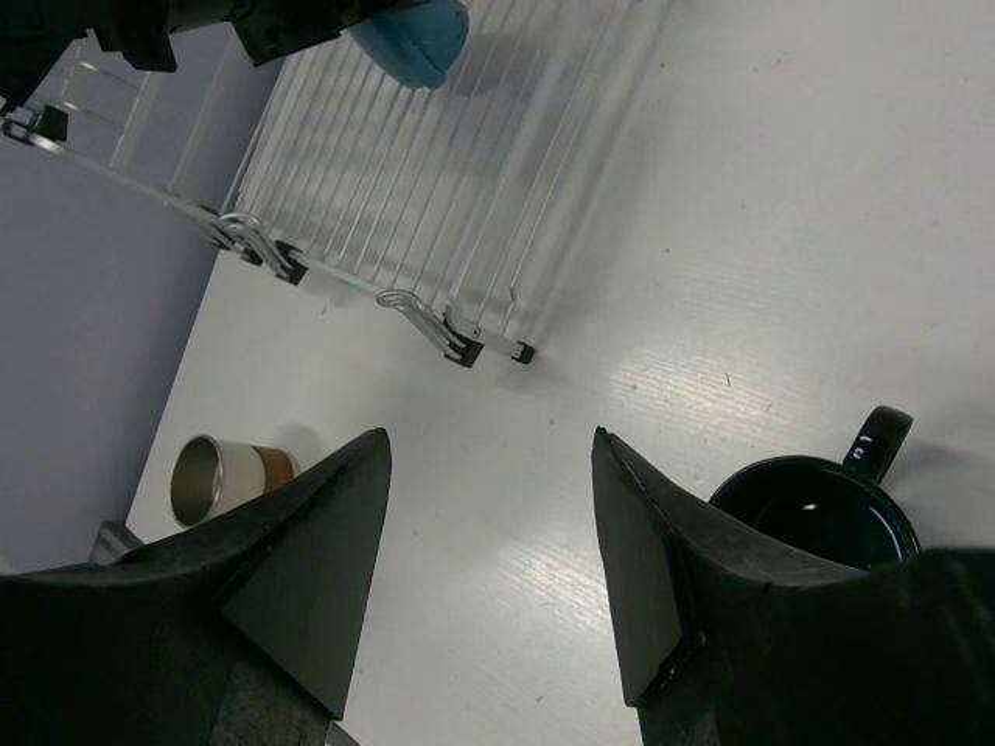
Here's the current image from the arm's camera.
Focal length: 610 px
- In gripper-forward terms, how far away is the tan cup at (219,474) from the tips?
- 16.5 cm
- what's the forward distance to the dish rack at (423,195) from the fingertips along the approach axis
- 38.9 cm
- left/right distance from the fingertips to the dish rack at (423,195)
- 7.5 cm to the left
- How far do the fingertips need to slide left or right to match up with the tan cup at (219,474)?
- 22.8 cm to the left
